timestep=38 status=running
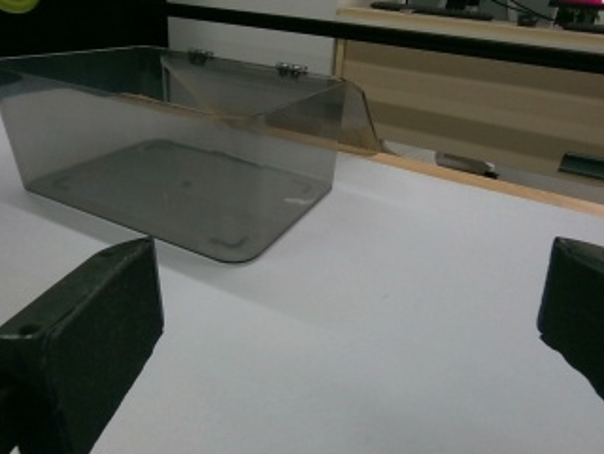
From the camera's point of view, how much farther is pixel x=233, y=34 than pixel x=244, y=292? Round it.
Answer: about 135 centimetres
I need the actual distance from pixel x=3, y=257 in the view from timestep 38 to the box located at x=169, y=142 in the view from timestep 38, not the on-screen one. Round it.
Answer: about 13 centimetres
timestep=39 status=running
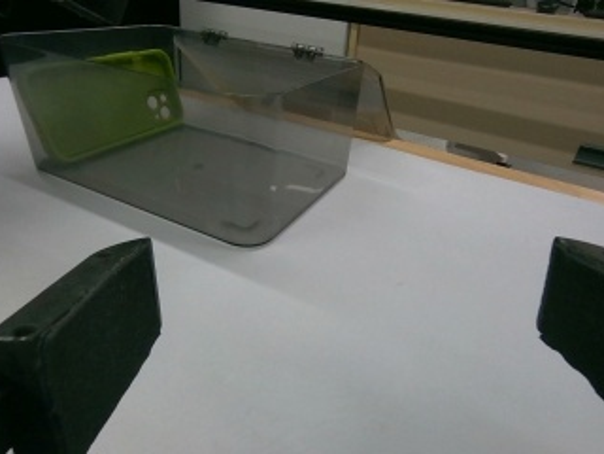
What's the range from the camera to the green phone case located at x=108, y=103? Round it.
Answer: about 26 centimetres
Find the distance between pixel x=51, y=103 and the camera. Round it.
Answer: about 29 centimetres
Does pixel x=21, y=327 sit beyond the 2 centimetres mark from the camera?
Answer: yes
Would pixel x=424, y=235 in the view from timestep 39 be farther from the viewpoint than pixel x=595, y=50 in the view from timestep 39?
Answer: no
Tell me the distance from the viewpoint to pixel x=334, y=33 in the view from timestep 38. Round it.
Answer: about 114 centimetres
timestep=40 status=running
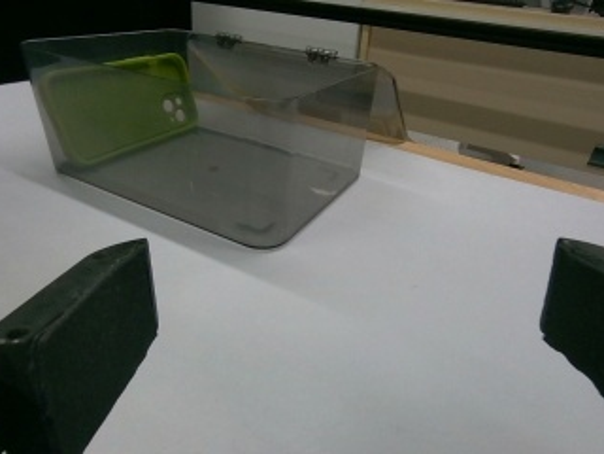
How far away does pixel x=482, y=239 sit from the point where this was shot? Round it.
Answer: about 30 centimetres
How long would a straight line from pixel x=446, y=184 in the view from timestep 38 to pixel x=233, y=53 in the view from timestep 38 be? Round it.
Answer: about 144 centimetres
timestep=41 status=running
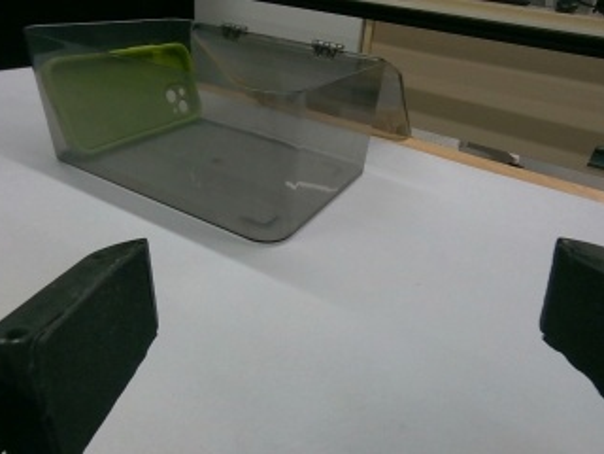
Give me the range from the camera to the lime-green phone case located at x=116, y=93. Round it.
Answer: about 27 centimetres
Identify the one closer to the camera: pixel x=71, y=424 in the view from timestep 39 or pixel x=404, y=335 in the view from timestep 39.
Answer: pixel x=71, y=424 in the view from timestep 39
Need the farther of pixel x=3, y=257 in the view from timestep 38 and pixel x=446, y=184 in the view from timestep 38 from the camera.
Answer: pixel x=446, y=184 in the view from timestep 38
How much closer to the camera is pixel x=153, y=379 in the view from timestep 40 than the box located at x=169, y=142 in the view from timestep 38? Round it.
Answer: 6 centimetres
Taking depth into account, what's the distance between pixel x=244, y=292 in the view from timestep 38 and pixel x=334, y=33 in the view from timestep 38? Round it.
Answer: about 107 centimetres
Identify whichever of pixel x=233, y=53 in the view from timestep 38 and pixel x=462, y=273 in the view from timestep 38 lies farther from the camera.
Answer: pixel x=233, y=53 in the view from timestep 38
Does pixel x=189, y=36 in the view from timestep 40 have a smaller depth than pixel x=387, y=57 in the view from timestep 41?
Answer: yes
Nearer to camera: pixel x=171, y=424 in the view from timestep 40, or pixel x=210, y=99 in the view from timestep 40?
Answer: pixel x=171, y=424 in the view from timestep 40
